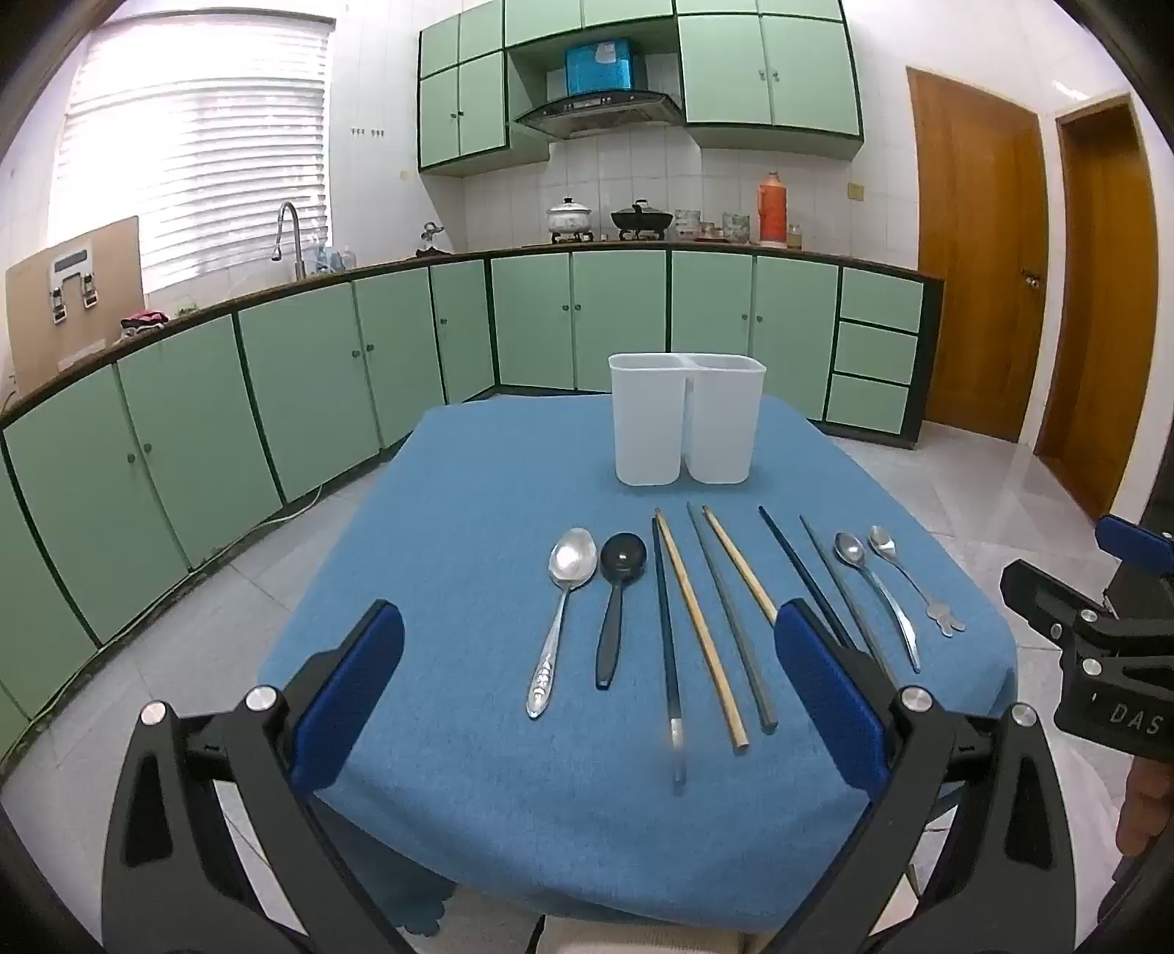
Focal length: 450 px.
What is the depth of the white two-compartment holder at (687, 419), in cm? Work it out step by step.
Actual span ~ 14.5 cm
Opposite edges: (613, 420), (759, 418)
Span in the image = sqrt((759 - 613)**2 + (420 - 418)**2) = 146 px
Depth = focal length * actual span / span in the image = 450 * 14.5 / 146 = 44.7 cm
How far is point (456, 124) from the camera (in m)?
1.825
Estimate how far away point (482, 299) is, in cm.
213.2
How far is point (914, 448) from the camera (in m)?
1.688
